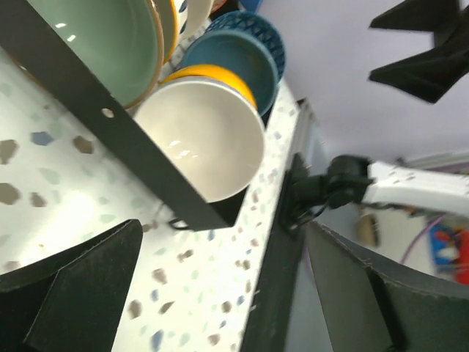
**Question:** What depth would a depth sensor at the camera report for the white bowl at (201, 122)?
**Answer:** 25.4 cm

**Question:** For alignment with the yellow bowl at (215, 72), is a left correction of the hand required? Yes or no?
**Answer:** yes

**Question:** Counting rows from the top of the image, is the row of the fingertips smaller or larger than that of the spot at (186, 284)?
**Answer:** smaller

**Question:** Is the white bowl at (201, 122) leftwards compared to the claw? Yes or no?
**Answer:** yes

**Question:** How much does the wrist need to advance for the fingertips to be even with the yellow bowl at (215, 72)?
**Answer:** 16.2 cm

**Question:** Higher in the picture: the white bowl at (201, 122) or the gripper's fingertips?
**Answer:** the white bowl at (201, 122)

